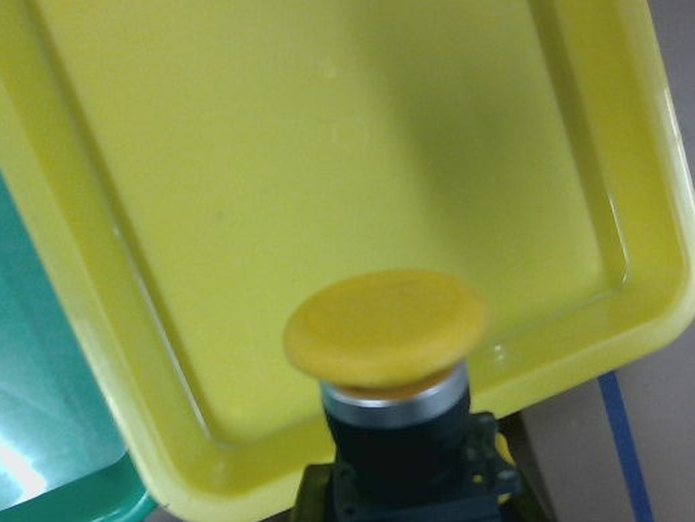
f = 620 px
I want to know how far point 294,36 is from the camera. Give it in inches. 10.5 in.
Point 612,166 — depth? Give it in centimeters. The camera is 28.3 cm from point 612,166.
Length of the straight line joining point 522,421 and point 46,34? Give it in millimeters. My estimate is 272 mm.
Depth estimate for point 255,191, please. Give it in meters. 0.272 m or so.
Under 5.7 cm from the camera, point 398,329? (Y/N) N.
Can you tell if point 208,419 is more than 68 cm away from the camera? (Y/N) N.
